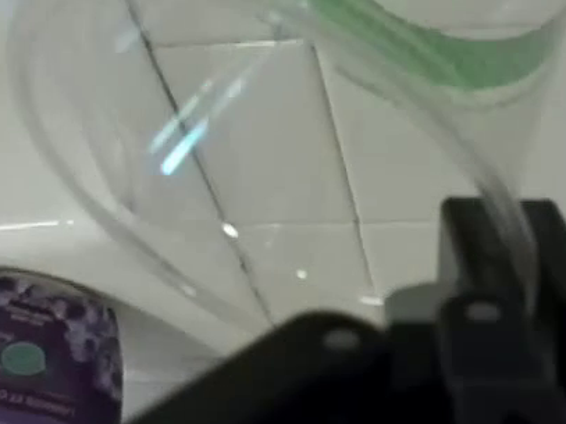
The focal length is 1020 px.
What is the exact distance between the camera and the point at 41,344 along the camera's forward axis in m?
0.478

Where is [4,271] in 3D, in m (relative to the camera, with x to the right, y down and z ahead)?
(-0.131, 0.028, 0.491)

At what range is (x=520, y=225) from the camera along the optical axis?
0.496ft

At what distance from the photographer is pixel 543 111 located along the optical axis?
34.5 cm

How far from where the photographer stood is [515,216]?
15.4cm

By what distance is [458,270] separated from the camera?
0.487 feet

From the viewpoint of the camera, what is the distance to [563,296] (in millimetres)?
134

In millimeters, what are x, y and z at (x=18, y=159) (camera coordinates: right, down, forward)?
(-127, -26, 495)

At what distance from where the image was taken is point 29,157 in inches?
19.36

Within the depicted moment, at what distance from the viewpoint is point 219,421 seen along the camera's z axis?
0.105 m

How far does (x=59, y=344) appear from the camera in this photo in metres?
0.481

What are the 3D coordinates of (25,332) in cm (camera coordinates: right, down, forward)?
(-11.8, 5.5, 47.7)
